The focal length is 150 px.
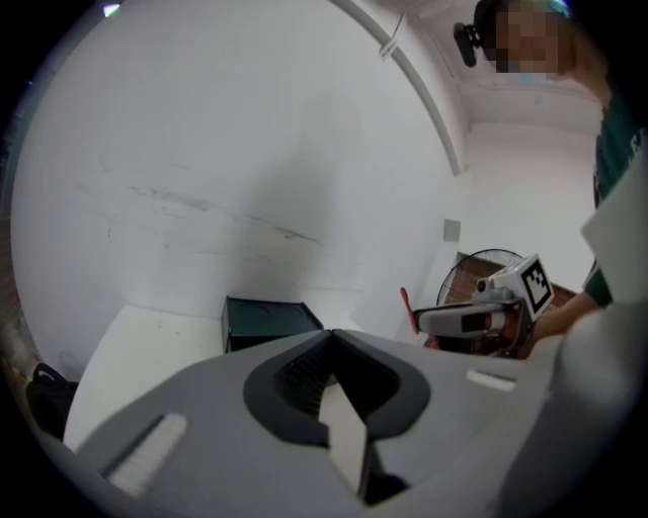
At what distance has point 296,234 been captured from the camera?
41.9 cm

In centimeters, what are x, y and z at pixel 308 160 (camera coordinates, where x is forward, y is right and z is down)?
(37.3, -4.7, -26.8)

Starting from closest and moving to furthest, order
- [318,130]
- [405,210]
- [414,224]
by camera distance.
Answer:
[318,130]
[405,210]
[414,224]

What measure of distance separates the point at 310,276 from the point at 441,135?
134.8 centimetres

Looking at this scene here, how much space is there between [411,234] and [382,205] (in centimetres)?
34.0

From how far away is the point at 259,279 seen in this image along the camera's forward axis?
391 millimetres

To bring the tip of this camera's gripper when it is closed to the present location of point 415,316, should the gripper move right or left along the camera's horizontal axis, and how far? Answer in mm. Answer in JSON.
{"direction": "right", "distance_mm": 102}

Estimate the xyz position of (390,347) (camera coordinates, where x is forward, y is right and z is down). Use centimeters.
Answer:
(7.2, 3.5, 4.8)

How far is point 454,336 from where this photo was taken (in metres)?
0.13

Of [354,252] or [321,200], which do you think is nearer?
[321,200]

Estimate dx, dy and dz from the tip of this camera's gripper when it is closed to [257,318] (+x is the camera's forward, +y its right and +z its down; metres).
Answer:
(0.223, -0.170, 0.090)

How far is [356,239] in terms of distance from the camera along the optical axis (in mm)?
558

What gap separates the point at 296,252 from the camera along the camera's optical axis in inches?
17.08

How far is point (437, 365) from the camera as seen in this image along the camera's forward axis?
0.158 ft

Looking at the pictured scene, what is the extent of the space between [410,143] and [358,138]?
1.293 ft

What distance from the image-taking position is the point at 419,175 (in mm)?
715

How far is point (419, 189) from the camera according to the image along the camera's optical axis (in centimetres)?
74.4

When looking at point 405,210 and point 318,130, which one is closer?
point 318,130

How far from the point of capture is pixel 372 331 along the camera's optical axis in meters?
0.83

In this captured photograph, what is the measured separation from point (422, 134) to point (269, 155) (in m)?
0.91

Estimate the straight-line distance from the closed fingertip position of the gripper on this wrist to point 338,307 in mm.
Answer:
514

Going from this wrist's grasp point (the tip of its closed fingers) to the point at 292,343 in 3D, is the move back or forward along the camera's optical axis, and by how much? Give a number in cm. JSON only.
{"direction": "back", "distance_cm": 2.7}

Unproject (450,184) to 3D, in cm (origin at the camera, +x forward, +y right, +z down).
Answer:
(106.0, 110.9, -66.0)

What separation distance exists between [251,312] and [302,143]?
45.6 cm

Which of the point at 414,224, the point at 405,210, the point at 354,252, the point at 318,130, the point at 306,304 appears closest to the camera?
the point at 318,130

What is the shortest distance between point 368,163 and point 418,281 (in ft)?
3.15

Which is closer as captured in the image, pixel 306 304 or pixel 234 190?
pixel 234 190
